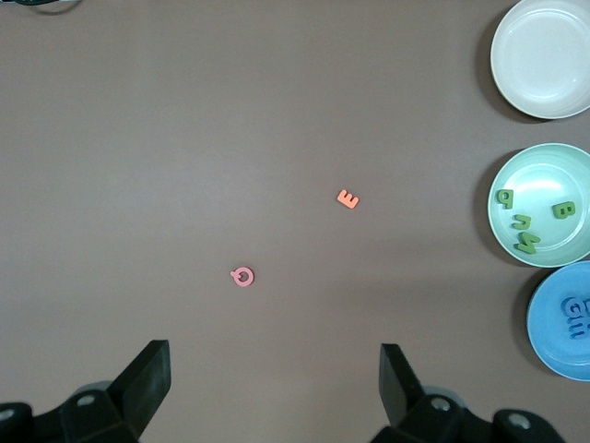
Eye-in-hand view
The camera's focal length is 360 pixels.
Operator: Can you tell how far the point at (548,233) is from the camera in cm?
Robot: 58
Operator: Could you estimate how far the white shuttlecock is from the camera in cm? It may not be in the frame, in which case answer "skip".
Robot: skip
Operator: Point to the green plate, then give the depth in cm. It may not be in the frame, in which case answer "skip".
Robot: (544,176), 58cm
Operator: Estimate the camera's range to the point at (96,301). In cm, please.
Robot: 61
